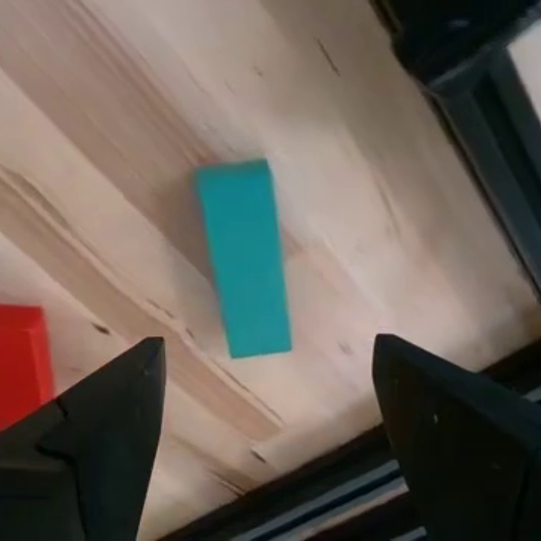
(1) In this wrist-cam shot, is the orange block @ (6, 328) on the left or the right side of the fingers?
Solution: Left.
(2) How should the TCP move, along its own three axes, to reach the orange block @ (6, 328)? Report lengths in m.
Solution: Left by 0.092 metres, down by 0.026 metres, forward by 0.063 metres.
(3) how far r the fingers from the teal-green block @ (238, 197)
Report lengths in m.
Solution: 0.062 metres.
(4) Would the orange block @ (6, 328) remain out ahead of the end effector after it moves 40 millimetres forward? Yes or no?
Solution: Yes.
